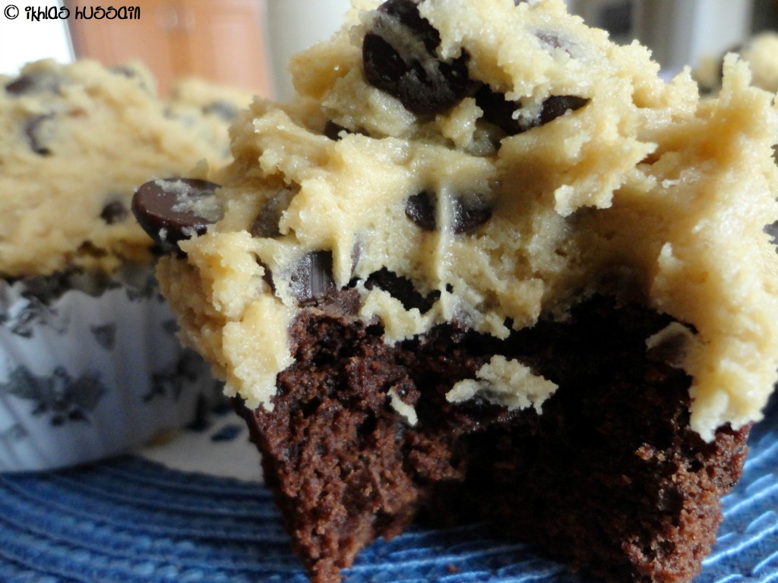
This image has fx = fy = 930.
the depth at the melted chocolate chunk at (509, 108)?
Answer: I'd estimate 3.6 inches.
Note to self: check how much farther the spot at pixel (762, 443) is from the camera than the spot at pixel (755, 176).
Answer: Something like 1.4 inches.
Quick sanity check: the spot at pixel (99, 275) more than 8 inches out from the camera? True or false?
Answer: False
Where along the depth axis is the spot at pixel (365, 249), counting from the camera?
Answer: I'd estimate 3.8 inches.
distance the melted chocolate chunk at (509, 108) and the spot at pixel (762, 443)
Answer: That's roughly 2.5 inches.
